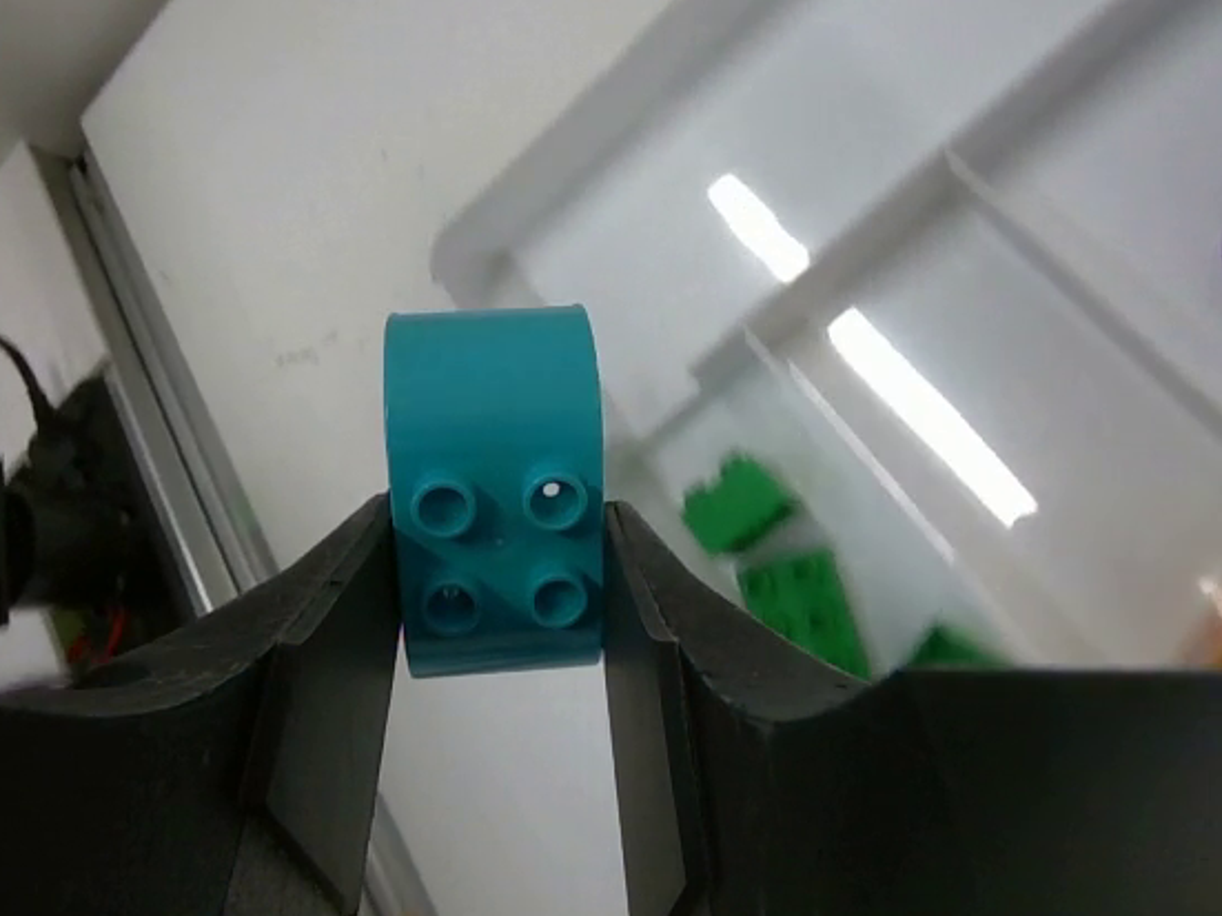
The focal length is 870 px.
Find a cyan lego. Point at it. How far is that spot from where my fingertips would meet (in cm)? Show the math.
Where the fingertips would meet: at (502, 520), depth ≈ 14.9 cm
Cyan lego: at (489, 391), depth ≈ 12.8 cm
Forward = object depth - fingertip depth = 12.8 - 14.9 = -2.1 cm
Right of the fingertips ≈ -0.1 cm
Down from the fingertips ≈ -2.2 cm
Total distance = sqrt(forward^2 + right^2 + down^2) = sqrt((-2.1)^2 + (-0.1)^2 + (-2.2)^2) = 3.0 cm
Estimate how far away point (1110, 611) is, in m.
0.253
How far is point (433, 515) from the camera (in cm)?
12.9
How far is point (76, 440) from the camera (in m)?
0.492
